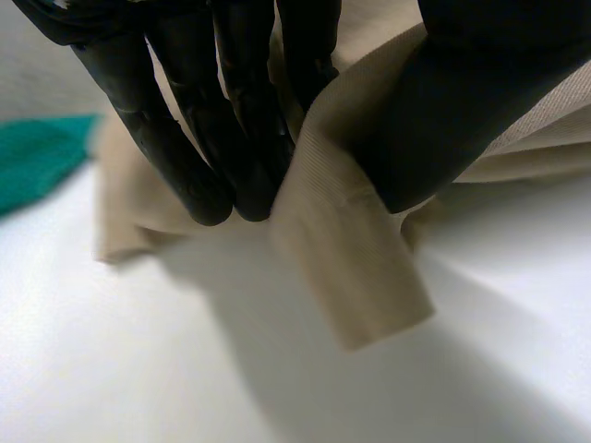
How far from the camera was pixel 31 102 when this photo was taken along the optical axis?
1.753 feet

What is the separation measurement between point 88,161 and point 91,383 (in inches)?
11.84

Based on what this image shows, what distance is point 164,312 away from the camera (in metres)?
0.186

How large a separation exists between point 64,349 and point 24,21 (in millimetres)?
522

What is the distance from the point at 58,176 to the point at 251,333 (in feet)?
1.165

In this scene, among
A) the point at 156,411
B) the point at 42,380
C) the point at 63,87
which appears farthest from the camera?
the point at 63,87

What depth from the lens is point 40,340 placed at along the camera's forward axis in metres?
0.215

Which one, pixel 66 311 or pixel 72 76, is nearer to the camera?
pixel 66 311

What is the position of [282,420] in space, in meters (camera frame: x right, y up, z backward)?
(-0.005, -0.067, -0.124)

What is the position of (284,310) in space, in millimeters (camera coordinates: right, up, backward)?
(-5, -36, -153)

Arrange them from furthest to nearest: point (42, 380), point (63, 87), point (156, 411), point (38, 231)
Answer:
point (63, 87), point (38, 231), point (42, 380), point (156, 411)

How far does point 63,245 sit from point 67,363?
0.443ft

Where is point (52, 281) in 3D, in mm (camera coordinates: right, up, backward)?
(-176, -41, -259)

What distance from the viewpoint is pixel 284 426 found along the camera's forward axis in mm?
122

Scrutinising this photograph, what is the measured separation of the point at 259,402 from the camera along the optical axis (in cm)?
13.2

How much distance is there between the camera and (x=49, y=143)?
41.4 cm

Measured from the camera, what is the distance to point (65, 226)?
0.319 meters

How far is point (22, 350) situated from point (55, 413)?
0.068 m

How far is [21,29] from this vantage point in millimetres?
498

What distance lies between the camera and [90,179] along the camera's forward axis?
37.2cm

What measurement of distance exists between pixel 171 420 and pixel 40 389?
9.3 cm

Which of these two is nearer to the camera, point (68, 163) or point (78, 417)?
point (78, 417)

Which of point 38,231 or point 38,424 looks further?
point 38,231
